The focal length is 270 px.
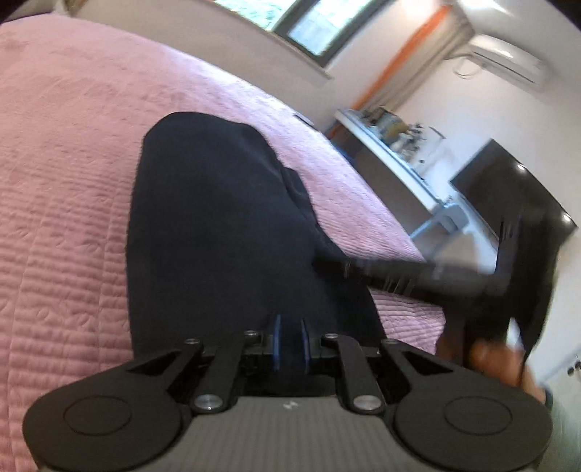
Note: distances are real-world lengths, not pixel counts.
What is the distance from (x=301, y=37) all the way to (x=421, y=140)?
1.432 metres

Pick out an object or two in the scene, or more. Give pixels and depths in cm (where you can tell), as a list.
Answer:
- dark TV screen (508, 196): 150.1 cm
- pink quilted bedspread (61, 181)
- dark navy garment (217, 236): 16.8 cm
- white desk (392, 159): 175.1 cm

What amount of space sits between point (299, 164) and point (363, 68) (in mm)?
2162

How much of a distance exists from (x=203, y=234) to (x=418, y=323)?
0.456m

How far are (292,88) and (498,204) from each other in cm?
191.0

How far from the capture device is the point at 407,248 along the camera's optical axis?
0.830 meters

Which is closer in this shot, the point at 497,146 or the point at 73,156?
the point at 73,156

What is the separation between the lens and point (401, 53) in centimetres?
192.3

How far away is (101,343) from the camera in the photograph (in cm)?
13.1

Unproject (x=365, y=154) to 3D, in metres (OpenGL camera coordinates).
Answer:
(0.728, 1.060, -2.545)

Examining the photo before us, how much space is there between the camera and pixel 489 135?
65.17 inches

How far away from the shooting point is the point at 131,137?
0.287 meters

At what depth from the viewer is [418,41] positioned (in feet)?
5.802

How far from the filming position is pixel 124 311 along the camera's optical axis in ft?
0.517

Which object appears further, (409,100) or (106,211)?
(409,100)

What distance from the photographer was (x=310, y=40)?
1.788 m

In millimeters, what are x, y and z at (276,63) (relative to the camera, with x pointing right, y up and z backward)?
(-133, 1590, -1787)

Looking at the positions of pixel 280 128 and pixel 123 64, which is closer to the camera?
pixel 123 64
